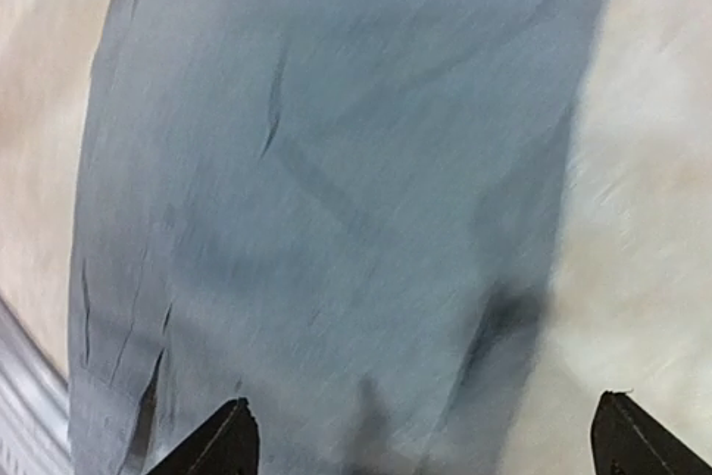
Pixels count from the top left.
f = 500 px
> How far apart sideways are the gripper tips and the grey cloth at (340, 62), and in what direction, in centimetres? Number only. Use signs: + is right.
-3.7
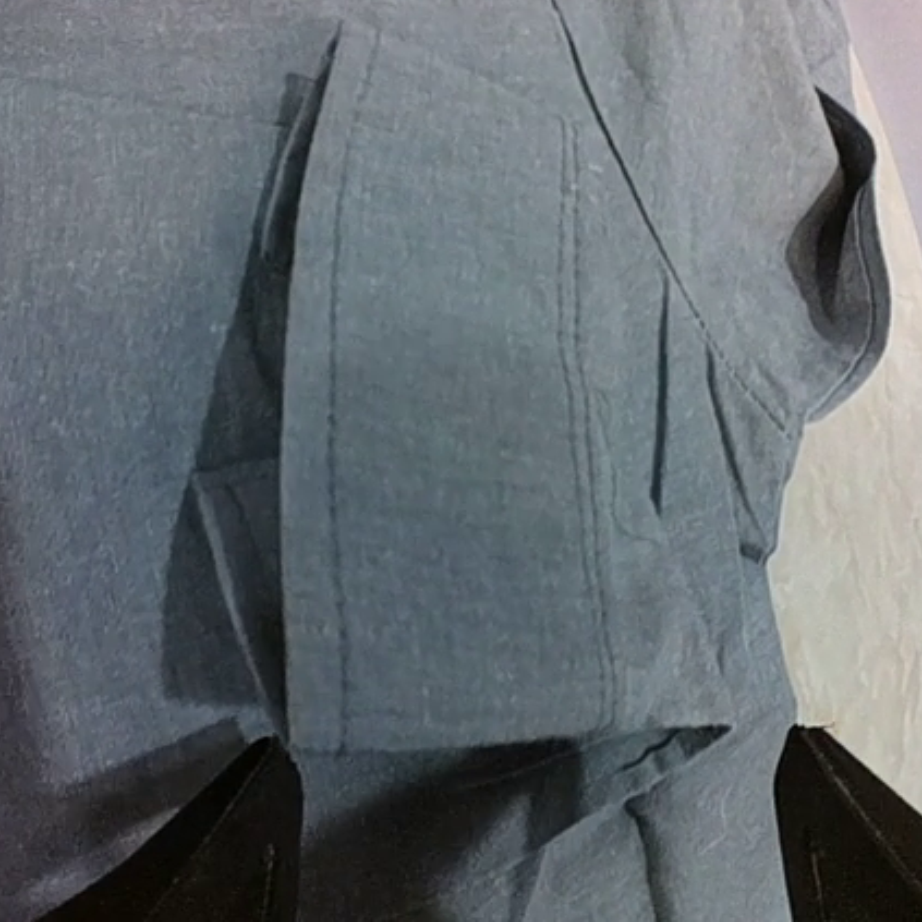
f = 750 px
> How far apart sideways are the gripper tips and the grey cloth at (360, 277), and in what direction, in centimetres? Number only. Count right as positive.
-2.6
